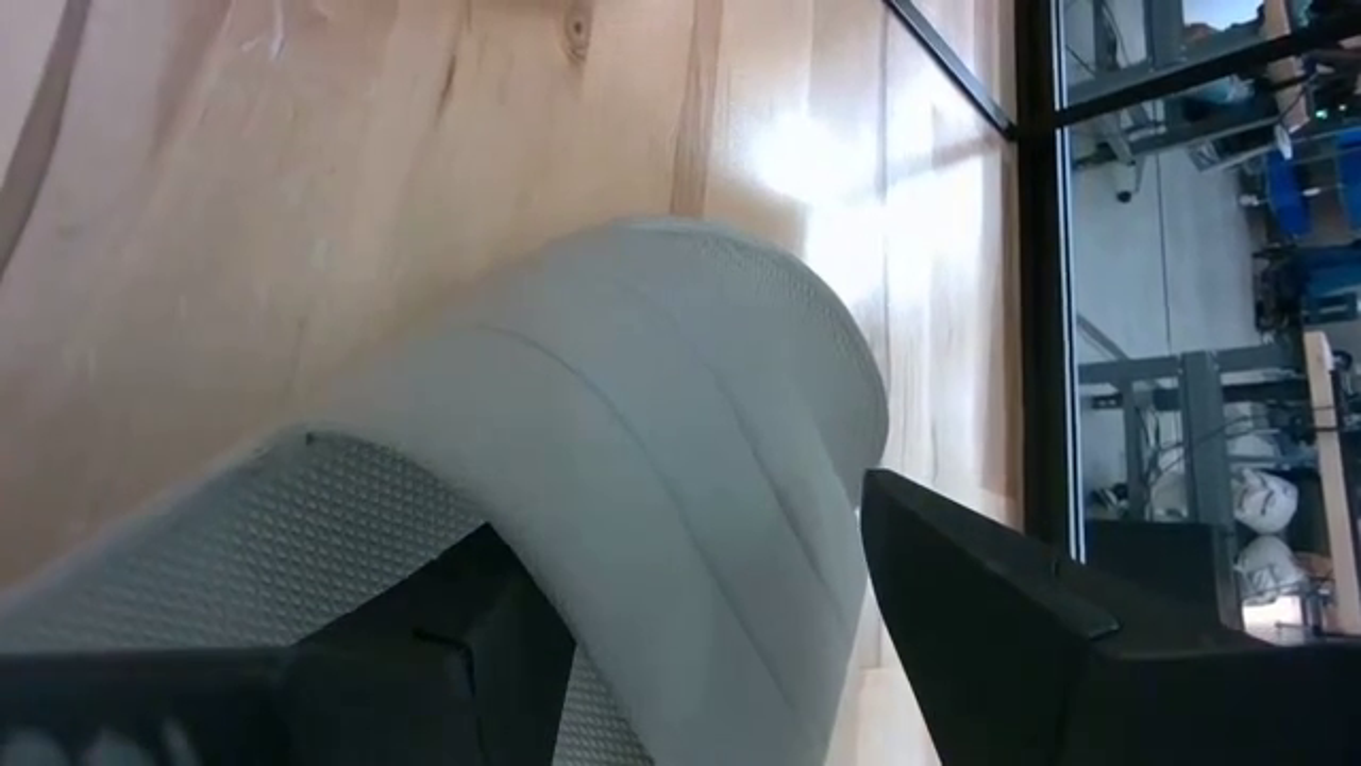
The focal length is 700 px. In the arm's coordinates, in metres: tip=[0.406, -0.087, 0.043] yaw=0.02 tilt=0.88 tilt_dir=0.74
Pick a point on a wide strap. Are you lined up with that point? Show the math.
Wide strap: at (681, 426)
Going straight down, the gripper lands at: (674, 497)
Error right in the picture ≈ 0.004 m
Error up in the picture ≈ 0.013 m
Picture right, in the arm's axes = (cos(yaw), sin(yaw)) = (cos(0.02), sin(0.02)) = (1.000, 0.020)
Picture up, in the arm's axes = (-sin(yaw), cos(yaw)) = (-0.020, 1.000)
Move = error right × picture right + error up × picture up = 0.004 × (1.000, 0.020) + 0.013 × (-0.020, 1.000) = (0.004, 0.013) m
Target = tip + move = (0.406, -0.087) + (0.004, 0.013) = (0.410, -0.074) m
Distance to move = √(0.004² + 0.013²) = 0.014 m
Lined up (within 0.02 m)? 0.014 < 0.02, so yes
